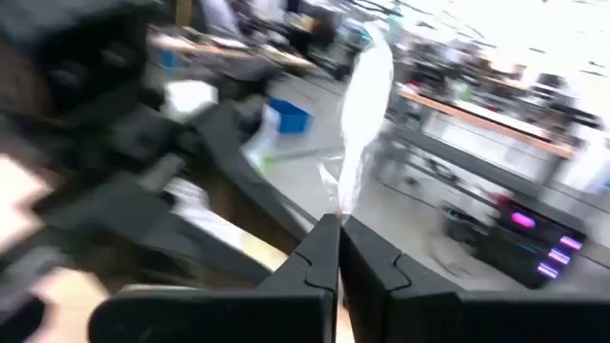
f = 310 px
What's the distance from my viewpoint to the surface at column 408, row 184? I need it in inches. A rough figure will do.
The camera is 114 in from the surface at column 408, row 184.
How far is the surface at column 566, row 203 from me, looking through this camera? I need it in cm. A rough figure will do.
About 231 cm.
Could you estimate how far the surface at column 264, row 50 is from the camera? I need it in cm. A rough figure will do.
About 278 cm from the camera.
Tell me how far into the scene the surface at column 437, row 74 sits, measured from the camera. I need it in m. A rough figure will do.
Looks like 2.65 m.
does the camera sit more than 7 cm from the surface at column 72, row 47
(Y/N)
Y
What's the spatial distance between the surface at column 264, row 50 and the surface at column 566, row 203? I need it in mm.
About 2747 mm apart.
